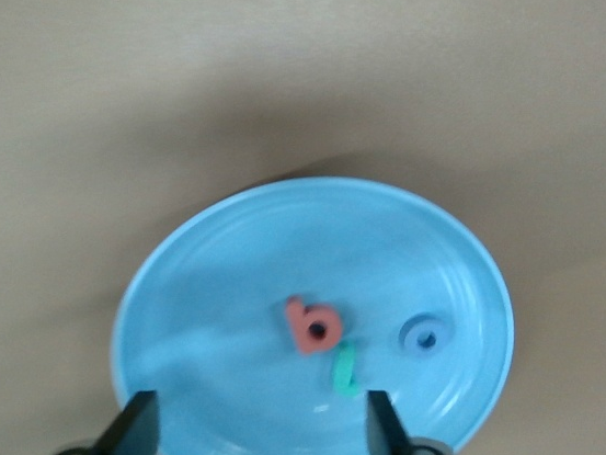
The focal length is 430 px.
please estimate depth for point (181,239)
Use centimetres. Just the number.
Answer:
18.6
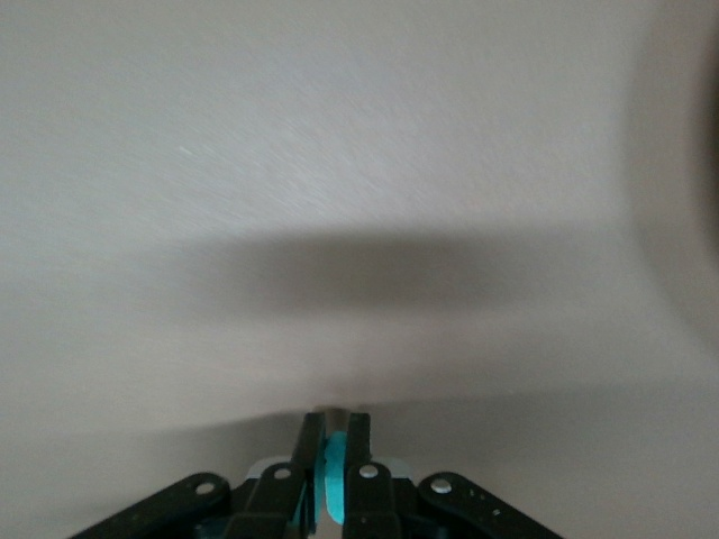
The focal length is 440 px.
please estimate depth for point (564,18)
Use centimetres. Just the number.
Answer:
14.8
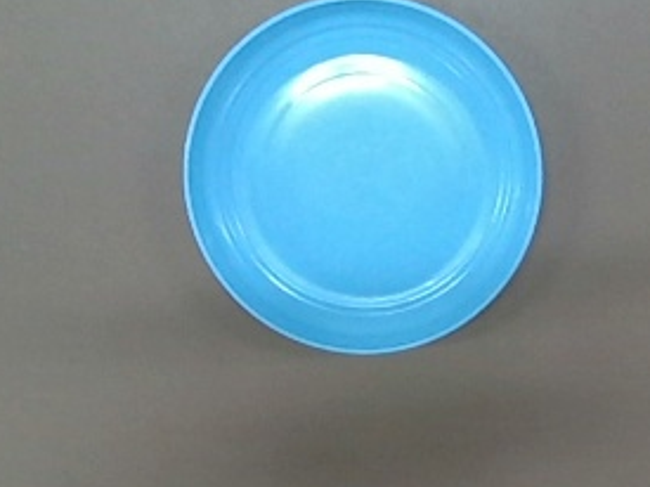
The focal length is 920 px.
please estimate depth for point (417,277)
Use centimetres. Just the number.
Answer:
52.9
